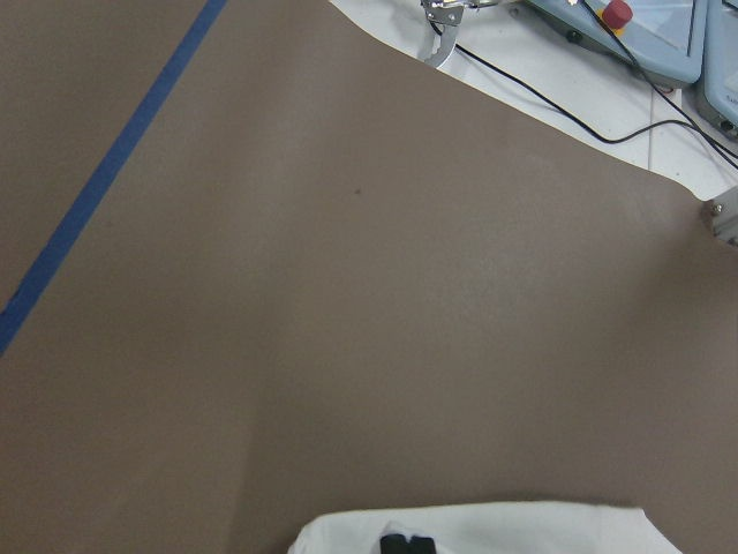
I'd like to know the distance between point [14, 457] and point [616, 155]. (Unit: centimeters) 54.9
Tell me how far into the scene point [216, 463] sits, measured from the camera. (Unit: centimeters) 23.1
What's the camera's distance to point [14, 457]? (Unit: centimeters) 20.9
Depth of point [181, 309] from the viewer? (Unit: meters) 0.250
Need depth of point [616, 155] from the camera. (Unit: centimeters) 54.3
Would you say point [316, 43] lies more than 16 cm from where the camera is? yes
